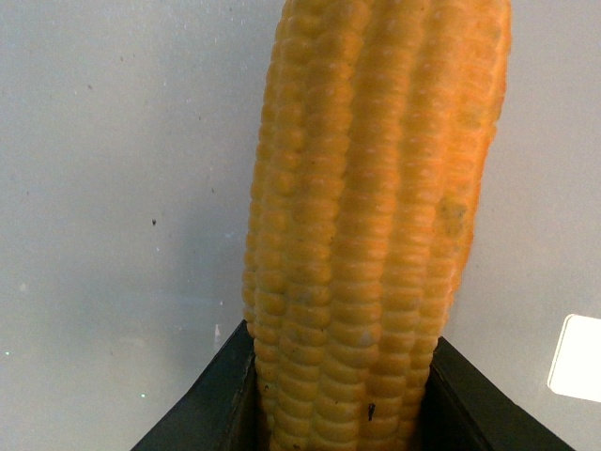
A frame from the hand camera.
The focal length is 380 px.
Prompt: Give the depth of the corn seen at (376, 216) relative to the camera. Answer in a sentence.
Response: It's about 60 mm away.

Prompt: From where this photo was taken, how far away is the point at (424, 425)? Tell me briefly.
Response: Maybe 75 mm.

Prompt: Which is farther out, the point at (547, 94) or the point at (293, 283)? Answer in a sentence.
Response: The point at (547, 94) is further away.

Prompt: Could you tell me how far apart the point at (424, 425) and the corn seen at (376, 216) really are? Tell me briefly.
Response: Roughly 46 mm.

